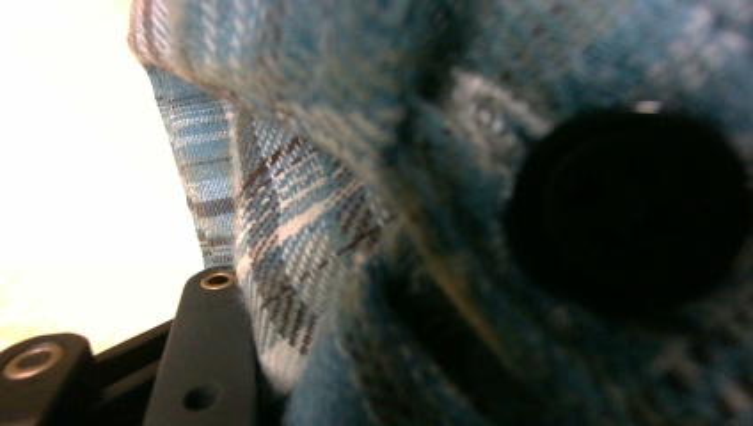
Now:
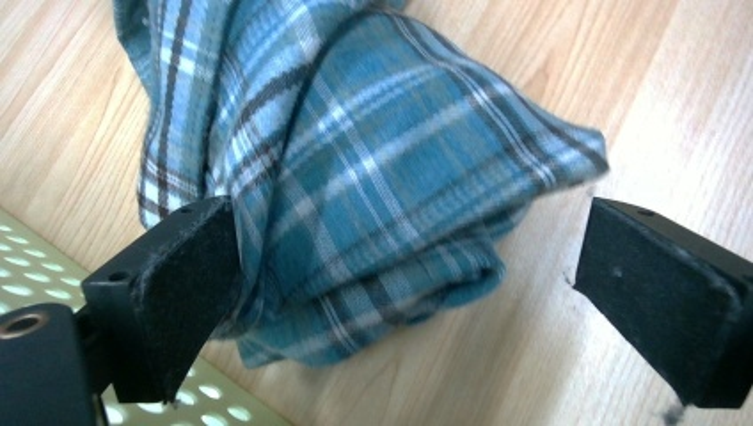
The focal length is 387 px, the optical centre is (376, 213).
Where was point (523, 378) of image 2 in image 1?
out of view
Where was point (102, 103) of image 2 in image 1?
[79, 141]
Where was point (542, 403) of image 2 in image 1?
out of view
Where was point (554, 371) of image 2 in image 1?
out of view
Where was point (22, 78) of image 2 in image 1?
out of view
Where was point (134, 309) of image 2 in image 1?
on the gripper
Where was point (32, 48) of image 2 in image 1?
out of view
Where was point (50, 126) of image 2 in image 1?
out of view
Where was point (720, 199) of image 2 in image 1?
out of view
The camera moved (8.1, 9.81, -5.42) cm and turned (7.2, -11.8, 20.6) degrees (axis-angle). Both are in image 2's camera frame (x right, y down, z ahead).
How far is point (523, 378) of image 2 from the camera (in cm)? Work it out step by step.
In image 1: out of view, so can't triangulate
Estimated depth ≈ 14.6 cm
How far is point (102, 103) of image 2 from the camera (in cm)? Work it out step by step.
In image 1: (79, 141)
Lens distortion: small
Without the rotation = (79, 141) rotated by (-7.2, 11.8, -20.6) degrees = (191, 278)
Shift in y = 278 - 103 = 175 px
Pixels from centre = 278 - 213 = 65 px
Depth = (focal length * move down - pixels from centre * move ahead) / shift = (387 * 9.81 - 65 * (-5.42)) / 175 = (3796.47 - (-352.3)) / 175 = 4148.77 / 175 = 23.7 cm
